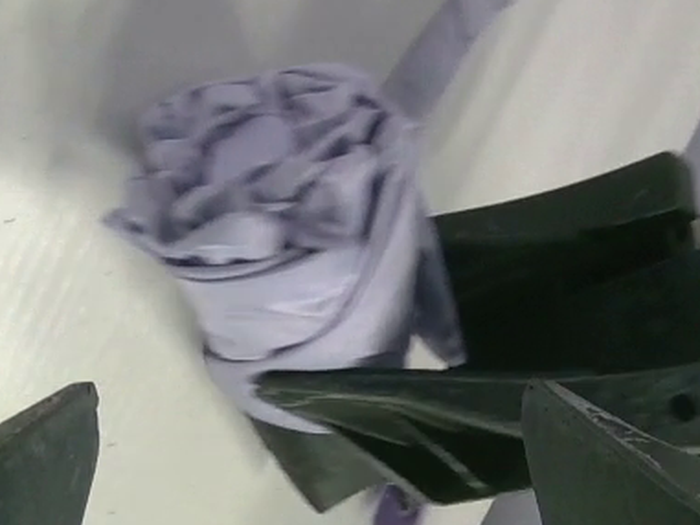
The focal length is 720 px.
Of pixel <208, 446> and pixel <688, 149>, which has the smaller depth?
Pixel <208, 446>, by the look of it.
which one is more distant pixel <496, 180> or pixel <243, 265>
Pixel <496, 180> is further.
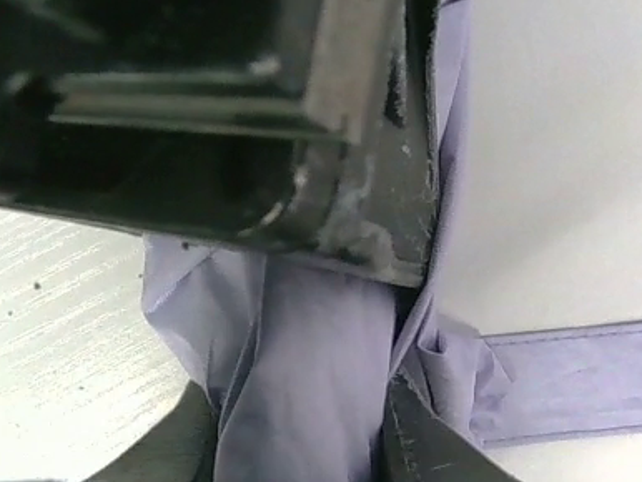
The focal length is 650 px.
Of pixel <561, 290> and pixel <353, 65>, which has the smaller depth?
Pixel <353, 65>, by the look of it.
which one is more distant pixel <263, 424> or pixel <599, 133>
Pixel <599, 133> is further.
